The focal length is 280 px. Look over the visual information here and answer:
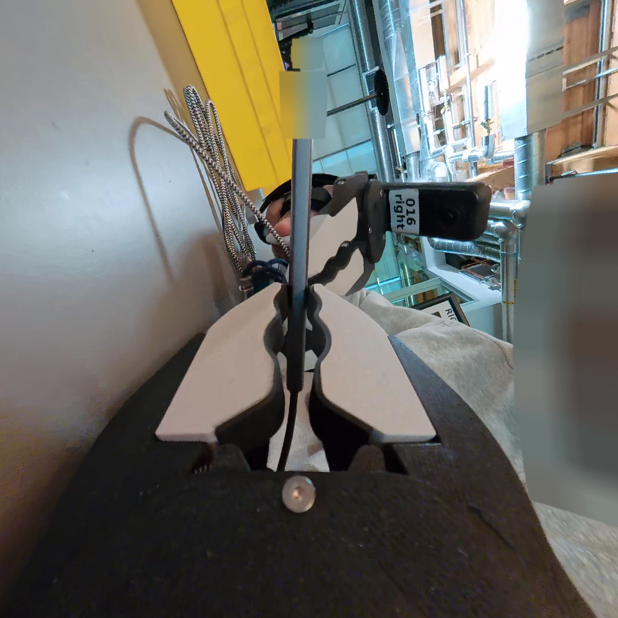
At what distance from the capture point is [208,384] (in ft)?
0.247

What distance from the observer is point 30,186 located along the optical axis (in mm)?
82

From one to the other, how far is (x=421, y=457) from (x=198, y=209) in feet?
0.697

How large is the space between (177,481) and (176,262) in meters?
0.127

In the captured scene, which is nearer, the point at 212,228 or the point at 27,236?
the point at 27,236

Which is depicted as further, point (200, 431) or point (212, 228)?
point (212, 228)

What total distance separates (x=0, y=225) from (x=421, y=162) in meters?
5.293

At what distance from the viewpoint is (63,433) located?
71 mm

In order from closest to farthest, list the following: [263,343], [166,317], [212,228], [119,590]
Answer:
1. [119,590]
2. [263,343]
3. [166,317]
4. [212,228]

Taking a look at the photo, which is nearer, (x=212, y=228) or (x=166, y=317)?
(x=166, y=317)

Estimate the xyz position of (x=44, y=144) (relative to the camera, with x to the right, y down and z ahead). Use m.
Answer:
(-0.090, -0.056, 0.091)

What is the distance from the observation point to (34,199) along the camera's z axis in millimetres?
82

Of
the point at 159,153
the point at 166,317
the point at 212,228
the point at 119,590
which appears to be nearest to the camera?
the point at 119,590

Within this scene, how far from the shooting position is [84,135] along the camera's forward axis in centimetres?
11.1

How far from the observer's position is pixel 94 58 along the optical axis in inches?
5.27

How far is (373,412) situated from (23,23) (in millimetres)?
179

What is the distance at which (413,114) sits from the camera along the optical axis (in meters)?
4.601

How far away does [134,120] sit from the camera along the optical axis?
6.05 inches

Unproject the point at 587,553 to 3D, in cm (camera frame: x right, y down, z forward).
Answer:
(22.8, 20.1, 23.3)

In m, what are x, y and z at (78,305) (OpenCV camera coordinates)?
(-0.074, -0.001, 0.086)

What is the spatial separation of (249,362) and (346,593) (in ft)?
0.179

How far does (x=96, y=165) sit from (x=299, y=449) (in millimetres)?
290

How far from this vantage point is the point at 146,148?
158mm
